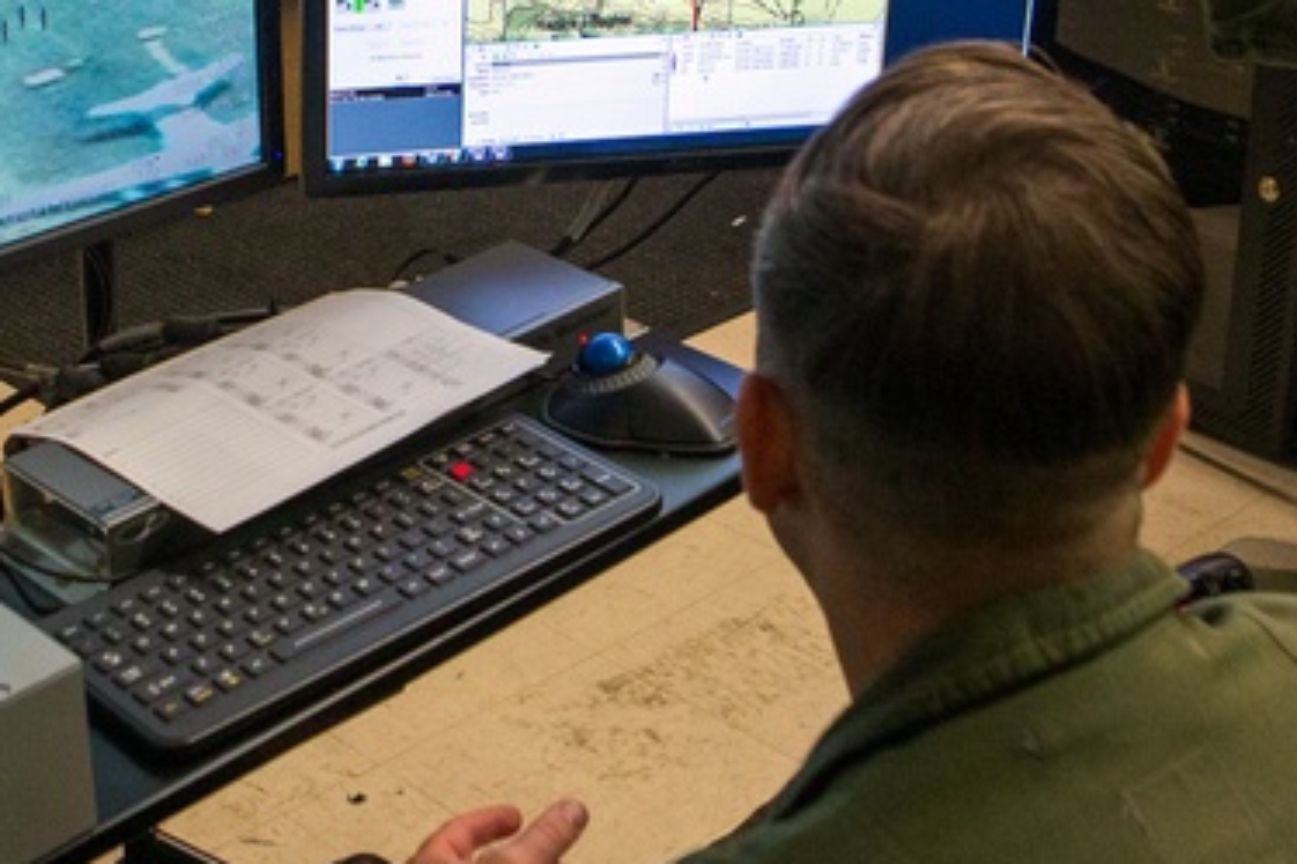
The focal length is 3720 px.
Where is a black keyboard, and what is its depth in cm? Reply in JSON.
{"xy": [341, 577], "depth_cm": 225.3}
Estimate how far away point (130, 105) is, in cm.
245.8
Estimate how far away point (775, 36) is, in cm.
261.2
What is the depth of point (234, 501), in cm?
226.0
